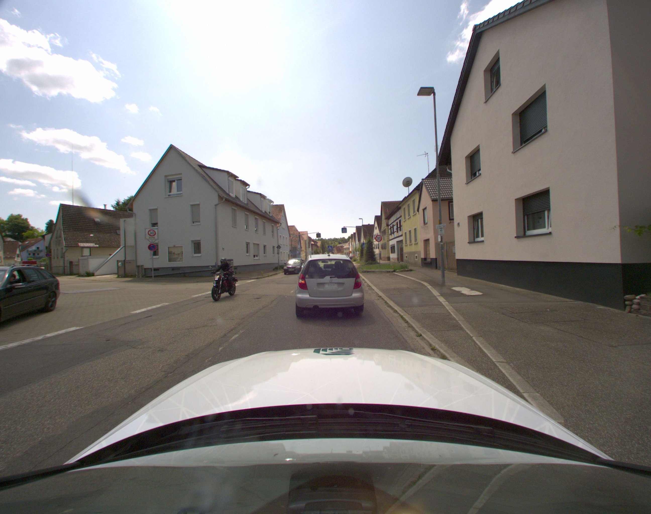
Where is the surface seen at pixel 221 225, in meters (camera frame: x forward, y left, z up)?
(20.42, 9.10, 2.48)

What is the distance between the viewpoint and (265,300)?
8.55 meters

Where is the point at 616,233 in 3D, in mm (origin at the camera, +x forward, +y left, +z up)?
(5019, -5899, 441)

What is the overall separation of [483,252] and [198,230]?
2028 centimetres

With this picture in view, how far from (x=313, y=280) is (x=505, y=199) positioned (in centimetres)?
756

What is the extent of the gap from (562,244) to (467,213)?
5.55 meters

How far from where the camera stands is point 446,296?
25.8ft

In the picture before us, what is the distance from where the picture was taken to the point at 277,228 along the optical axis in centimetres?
3574

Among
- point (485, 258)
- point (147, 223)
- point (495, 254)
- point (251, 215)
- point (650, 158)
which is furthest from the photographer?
point (251, 215)

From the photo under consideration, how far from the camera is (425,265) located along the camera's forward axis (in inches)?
823

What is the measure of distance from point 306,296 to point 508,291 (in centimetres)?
653

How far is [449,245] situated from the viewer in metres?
15.7

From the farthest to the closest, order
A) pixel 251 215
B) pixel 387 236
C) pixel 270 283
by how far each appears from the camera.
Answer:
1. pixel 387 236
2. pixel 251 215
3. pixel 270 283

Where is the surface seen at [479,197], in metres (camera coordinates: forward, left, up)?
(10.46, -6.41, 2.47)

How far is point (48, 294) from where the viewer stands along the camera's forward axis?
719cm

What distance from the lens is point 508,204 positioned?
8.44m

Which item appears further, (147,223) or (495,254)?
(147,223)

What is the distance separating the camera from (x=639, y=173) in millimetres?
4970

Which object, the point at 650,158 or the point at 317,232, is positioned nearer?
the point at 650,158

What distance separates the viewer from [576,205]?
5.90 m

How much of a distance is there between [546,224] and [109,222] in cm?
4942

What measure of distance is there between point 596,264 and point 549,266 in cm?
140

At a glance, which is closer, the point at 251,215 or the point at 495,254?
the point at 495,254
